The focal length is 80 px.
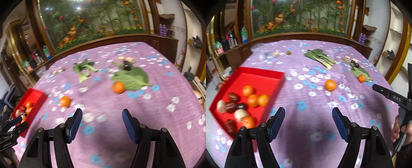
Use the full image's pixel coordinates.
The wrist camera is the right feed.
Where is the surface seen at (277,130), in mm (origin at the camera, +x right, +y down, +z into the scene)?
(-37, 51, 78)

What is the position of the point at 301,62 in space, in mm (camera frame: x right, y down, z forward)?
(-33, -108, 339)

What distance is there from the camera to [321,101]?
0.21 meters

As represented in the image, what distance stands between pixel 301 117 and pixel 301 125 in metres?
0.02

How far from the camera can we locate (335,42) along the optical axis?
1.21 m

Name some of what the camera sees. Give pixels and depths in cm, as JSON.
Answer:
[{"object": "red tray", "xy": [278, 73], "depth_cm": 23.8}, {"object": "tabletop", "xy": [304, 90], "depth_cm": 23.3}]

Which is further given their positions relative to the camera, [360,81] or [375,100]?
[360,81]

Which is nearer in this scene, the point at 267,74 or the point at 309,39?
the point at 267,74

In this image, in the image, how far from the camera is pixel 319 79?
0.870 feet

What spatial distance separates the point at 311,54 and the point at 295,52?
0.362ft

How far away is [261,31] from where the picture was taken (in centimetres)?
91.3

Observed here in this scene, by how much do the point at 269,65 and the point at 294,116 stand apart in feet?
0.85

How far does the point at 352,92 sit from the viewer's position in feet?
0.78

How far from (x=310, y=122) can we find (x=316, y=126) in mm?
17

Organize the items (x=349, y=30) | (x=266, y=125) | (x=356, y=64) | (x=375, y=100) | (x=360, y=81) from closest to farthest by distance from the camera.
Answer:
(x=266, y=125)
(x=375, y=100)
(x=360, y=81)
(x=356, y=64)
(x=349, y=30)

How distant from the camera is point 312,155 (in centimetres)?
11.6

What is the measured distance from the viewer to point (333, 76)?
0.862 feet

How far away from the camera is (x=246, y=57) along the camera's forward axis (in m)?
1.05
